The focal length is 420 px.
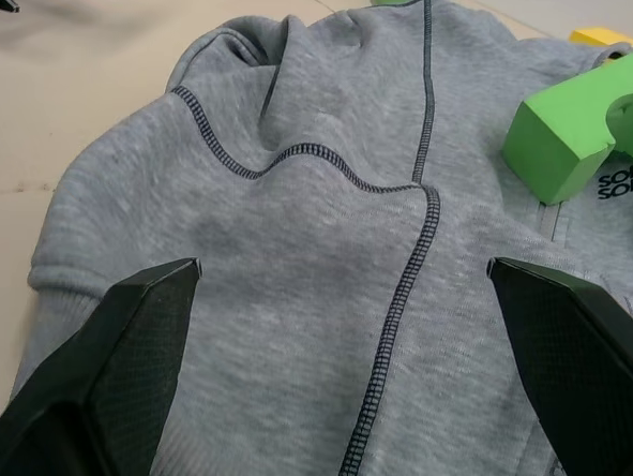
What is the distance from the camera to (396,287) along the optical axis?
0.491 feet

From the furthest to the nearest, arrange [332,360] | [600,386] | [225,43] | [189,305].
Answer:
[225,43], [332,360], [189,305], [600,386]

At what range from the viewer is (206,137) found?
17.6cm

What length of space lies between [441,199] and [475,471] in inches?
3.70

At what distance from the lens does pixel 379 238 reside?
6.08 inches

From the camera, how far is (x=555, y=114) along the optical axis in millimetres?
207

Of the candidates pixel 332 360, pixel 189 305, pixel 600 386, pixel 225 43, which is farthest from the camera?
pixel 225 43

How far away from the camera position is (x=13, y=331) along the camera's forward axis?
14.8 centimetres

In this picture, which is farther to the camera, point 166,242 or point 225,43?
point 225,43

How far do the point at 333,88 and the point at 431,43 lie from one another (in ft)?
0.461

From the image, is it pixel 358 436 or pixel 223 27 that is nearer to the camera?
pixel 358 436

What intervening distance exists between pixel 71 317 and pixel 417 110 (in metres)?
0.203

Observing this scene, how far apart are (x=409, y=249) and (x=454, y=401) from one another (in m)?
0.053

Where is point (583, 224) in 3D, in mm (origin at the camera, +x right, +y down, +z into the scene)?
(140, -7, 222)

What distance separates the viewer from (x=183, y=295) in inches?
3.60

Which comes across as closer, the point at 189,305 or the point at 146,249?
the point at 189,305

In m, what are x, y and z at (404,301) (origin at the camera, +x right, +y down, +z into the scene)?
(0.031, 0.022, 0.148)

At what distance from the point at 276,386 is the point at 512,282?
0.076 m

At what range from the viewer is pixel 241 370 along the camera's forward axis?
131 mm

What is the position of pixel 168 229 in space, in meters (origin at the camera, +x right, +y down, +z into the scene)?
(-0.054, -0.003, 0.153)

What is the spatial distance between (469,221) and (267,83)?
11.0cm

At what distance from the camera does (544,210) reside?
0.219 meters

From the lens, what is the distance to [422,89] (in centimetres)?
26.1
